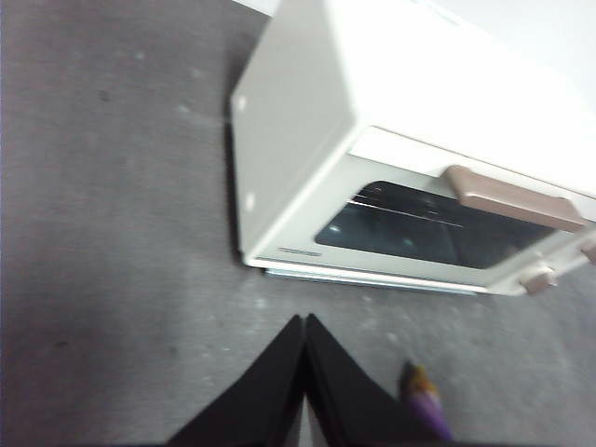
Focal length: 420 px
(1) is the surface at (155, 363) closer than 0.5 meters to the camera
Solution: yes
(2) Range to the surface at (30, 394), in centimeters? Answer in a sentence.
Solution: Seen from the camera, the surface at (30, 394) lies at a depth of 26.2 centimeters.
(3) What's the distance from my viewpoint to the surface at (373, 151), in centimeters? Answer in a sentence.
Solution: The surface at (373, 151) lies at roughly 25.8 centimeters from the camera.
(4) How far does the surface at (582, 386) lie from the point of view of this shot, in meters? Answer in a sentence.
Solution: The z-distance from the camera to the surface at (582, 386) is 0.537 meters.
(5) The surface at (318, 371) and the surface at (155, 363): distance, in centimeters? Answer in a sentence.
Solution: The surface at (155, 363) lies at a distance from the surface at (318, 371) of about 25.6 centimeters.
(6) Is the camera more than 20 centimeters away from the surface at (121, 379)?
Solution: yes
